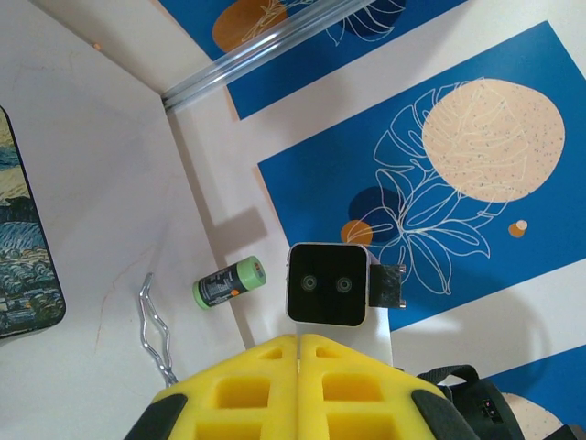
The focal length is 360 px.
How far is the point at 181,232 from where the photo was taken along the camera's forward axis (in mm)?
615

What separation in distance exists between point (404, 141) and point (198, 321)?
0.502 meters

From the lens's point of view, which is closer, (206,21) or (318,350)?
(318,350)

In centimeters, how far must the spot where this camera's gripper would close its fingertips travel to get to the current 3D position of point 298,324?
9.6

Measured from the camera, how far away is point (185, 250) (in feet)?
1.967

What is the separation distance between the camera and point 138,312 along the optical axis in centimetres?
43.6

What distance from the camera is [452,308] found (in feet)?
2.113

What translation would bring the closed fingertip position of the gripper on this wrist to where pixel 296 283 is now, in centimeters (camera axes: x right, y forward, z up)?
(0.0, 9.7, 0.1)

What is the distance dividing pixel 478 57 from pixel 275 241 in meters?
0.538

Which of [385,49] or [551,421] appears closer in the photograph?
[551,421]

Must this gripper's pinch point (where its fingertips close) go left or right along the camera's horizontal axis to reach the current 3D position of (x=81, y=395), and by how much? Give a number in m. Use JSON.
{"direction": "left", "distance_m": 0.194}

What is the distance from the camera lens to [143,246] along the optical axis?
19.70 inches

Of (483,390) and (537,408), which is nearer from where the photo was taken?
(483,390)

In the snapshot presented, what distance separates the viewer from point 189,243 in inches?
24.53

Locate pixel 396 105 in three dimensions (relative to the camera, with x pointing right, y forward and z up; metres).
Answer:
(0.206, 0.721, 0.228)

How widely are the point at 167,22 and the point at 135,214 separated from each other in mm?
387

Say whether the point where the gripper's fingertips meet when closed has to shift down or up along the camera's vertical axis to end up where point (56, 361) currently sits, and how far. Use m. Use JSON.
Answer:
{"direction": "down", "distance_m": 0.091}

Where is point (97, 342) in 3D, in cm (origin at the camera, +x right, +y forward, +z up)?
(-19.9, 36.2, -12.5)

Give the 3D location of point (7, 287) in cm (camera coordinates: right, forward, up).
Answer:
(-17.4, 21.7, -4.1)

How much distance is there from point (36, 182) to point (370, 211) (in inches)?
21.06

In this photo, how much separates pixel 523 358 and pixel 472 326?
9.1 cm

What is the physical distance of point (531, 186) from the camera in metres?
0.639

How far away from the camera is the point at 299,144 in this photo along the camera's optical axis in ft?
2.502

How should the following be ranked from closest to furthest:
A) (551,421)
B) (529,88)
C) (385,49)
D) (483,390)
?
1. (483,390)
2. (551,421)
3. (529,88)
4. (385,49)

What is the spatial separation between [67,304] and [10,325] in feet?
0.499

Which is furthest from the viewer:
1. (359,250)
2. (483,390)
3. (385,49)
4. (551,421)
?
(385,49)

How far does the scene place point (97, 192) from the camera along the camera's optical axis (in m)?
0.461
